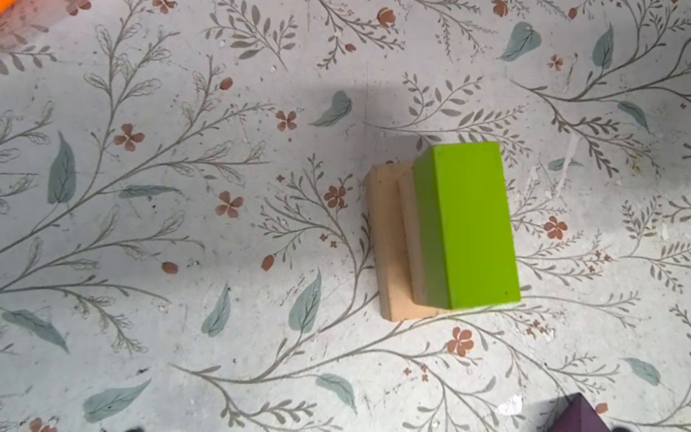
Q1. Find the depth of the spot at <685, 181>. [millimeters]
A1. 288

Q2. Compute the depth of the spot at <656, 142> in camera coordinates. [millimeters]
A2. 289

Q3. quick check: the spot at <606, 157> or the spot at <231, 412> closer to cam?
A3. spot at <231, 412>

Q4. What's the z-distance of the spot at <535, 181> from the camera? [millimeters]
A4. 276

